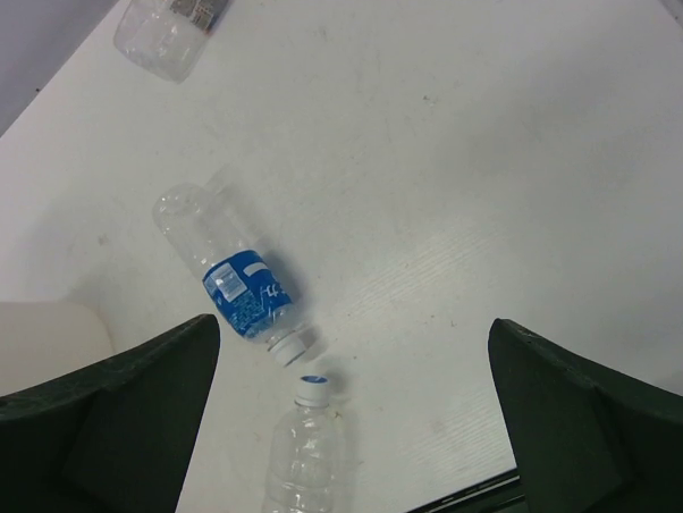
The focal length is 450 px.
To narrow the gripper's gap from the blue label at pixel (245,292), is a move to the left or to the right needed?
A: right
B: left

B

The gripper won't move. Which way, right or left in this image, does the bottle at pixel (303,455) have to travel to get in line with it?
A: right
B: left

A

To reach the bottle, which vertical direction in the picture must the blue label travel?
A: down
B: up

A

